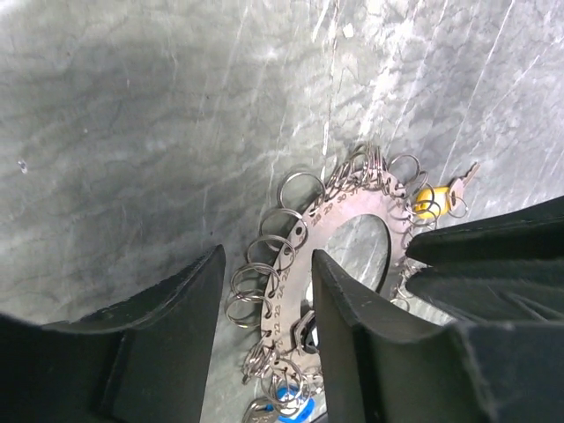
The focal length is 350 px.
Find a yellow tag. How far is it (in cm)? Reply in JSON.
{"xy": [426, 209], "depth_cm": 25.5}
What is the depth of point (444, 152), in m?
0.250
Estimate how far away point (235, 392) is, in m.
0.190
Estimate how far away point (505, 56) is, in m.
0.264
